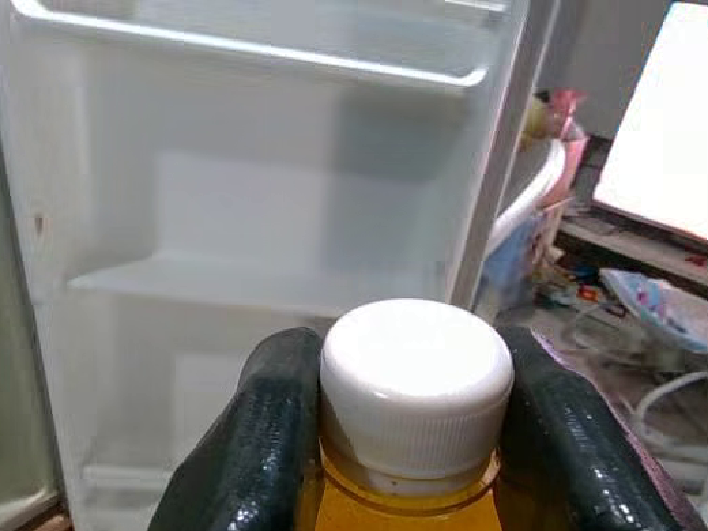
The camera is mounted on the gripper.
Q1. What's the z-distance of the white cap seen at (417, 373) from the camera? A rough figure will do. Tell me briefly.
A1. Roughly 8 cm.

